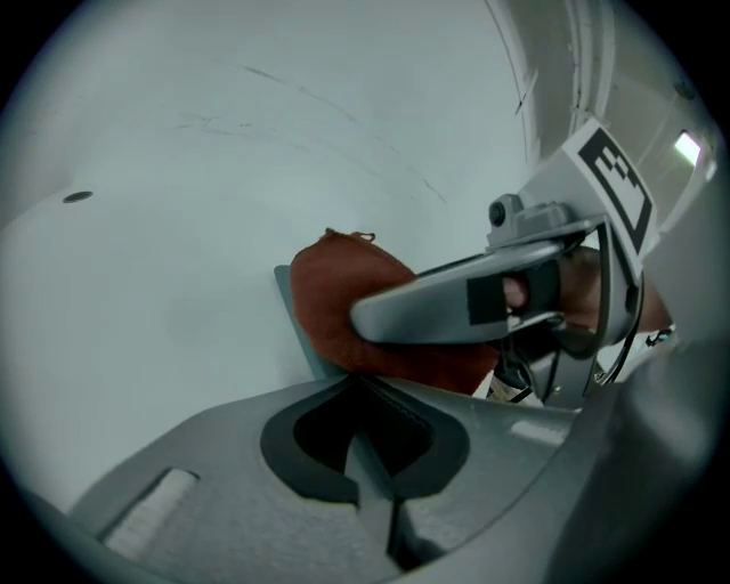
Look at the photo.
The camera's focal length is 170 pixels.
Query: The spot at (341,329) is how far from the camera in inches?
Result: approx. 3.8 in
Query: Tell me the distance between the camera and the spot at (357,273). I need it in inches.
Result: approx. 3.9 in
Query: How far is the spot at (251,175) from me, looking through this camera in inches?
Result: approx. 13.3 in
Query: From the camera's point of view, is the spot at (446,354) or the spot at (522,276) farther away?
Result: the spot at (446,354)
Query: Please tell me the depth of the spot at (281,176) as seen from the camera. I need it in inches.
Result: approx. 15.1 in
